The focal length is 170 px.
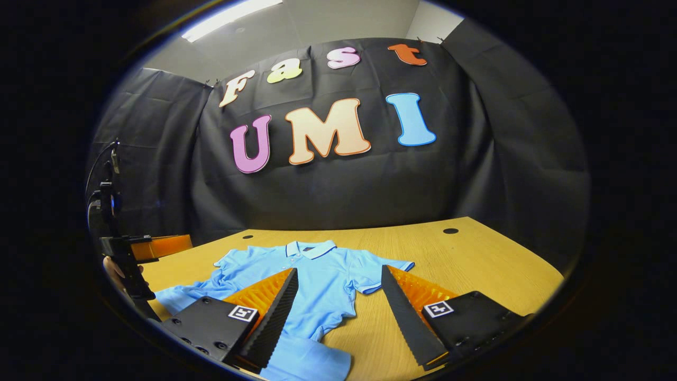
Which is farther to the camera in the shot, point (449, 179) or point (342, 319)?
point (449, 179)

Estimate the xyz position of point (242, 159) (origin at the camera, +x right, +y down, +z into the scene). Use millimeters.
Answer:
(-501, -216, 764)

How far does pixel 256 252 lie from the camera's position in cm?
49.0

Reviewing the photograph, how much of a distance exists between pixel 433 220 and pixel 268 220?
790 millimetres

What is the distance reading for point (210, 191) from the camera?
809 mm

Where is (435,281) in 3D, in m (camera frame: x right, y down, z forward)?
(0.199, 0.201, 0.261)

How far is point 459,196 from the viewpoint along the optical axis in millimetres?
620

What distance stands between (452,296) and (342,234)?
0.60 meters

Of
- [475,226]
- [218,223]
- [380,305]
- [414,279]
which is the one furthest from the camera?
[218,223]

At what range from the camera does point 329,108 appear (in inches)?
27.27

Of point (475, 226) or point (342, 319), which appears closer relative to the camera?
point (342, 319)

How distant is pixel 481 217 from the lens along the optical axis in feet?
1.97

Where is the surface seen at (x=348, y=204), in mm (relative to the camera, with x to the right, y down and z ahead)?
(45, 44, 721)

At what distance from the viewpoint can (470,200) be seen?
60.7 centimetres

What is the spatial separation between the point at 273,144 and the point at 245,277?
0.66 m

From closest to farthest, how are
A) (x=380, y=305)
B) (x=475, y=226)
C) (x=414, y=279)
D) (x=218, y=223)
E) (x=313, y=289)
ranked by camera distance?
1. (x=414, y=279)
2. (x=380, y=305)
3. (x=313, y=289)
4. (x=475, y=226)
5. (x=218, y=223)

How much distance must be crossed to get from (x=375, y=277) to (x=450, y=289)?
0.541 feet

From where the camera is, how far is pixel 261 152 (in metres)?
0.74

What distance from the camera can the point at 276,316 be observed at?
0.237 ft

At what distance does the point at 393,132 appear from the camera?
2.135 ft

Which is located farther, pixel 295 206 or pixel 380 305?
pixel 295 206

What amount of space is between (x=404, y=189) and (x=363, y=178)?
181 millimetres

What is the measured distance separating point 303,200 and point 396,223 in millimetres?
431
